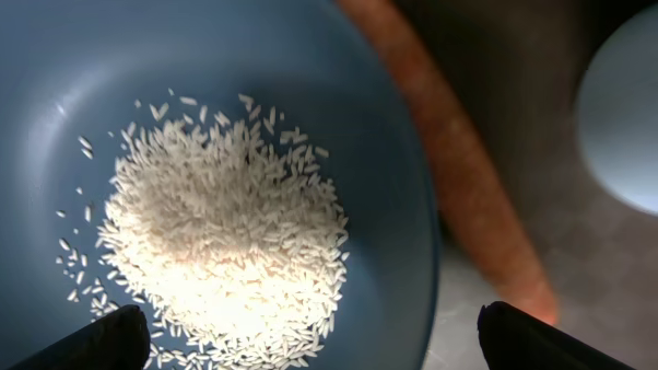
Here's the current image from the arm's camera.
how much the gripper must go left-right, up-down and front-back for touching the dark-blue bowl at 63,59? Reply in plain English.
In the tool frame, the dark-blue bowl at 63,59 is offset from the fingertips by 10.2 cm left, 6.0 cm up and 8.5 cm forward.
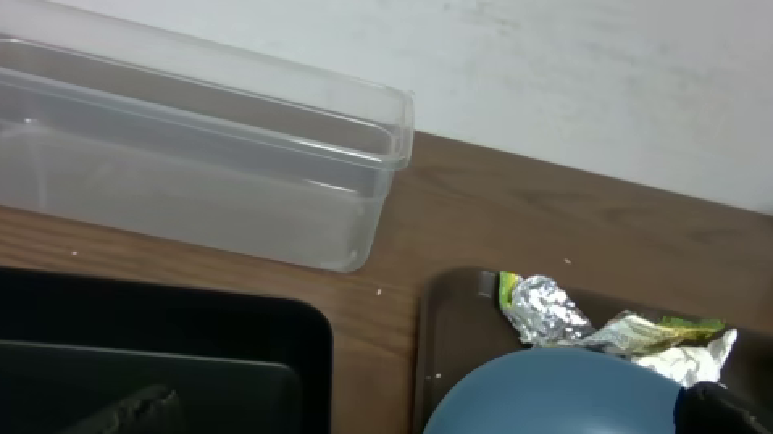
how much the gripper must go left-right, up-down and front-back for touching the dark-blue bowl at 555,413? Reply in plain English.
In the tool frame, the dark-blue bowl is offset from the fingertips by 7.2 cm right, 15.0 cm down and 14.6 cm forward.
